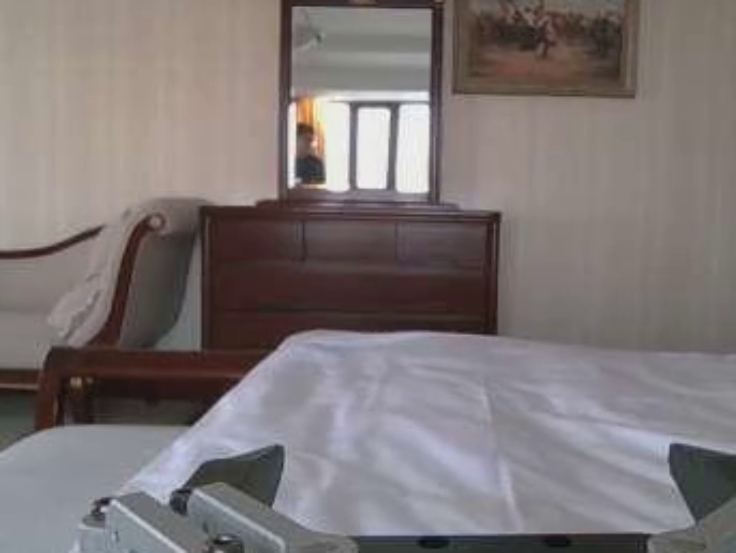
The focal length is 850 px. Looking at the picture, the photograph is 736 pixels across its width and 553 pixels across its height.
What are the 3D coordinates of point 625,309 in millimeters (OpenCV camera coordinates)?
(1147, 149, 3696)

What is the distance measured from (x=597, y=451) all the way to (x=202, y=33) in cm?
313.8

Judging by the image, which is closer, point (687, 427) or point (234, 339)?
point (687, 427)

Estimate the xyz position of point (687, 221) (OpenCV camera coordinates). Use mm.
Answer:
(1415, -242, 3646)

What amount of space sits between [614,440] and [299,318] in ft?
7.620

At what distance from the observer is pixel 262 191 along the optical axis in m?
3.756

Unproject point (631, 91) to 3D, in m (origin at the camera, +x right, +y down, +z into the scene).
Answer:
(1.152, -0.811, 3.607)

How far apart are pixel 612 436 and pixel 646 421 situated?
67 mm

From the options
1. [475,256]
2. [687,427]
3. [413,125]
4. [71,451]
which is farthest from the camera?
[413,125]

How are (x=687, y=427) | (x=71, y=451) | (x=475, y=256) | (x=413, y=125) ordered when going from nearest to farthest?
(x=687, y=427), (x=71, y=451), (x=475, y=256), (x=413, y=125)

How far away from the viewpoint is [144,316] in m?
3.246

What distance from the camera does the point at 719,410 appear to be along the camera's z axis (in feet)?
3.950

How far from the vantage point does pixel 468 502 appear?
848mm

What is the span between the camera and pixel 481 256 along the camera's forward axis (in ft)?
10.670

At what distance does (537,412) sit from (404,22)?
108.00 inches

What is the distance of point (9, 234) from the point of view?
3842 millimetres

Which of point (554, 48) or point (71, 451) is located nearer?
point (71, 451)

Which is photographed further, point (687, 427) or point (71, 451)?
point (71, 451)

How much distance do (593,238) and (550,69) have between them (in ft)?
2.510

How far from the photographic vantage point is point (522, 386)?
4.338 ft

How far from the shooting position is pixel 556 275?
3704 mm

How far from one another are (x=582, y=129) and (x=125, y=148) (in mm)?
2001

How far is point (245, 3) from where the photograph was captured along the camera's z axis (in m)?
3.690
